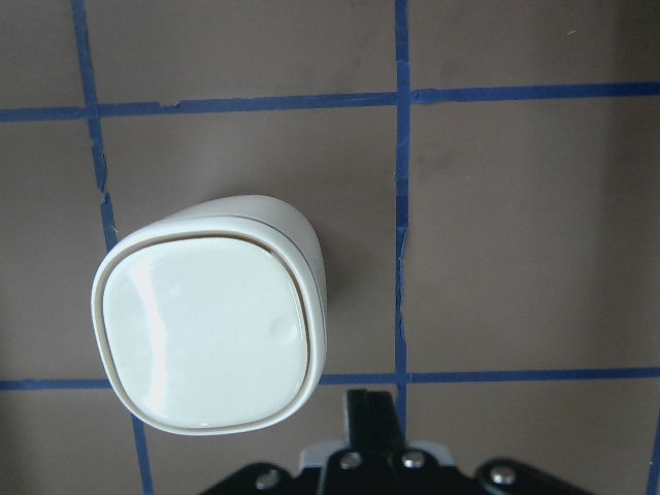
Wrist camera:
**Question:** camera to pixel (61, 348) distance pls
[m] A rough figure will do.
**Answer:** About 0.43 meters.

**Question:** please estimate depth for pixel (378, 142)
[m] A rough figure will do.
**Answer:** About 0.38 meters.

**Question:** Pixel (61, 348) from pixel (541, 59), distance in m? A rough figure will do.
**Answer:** About 0.47 meters.

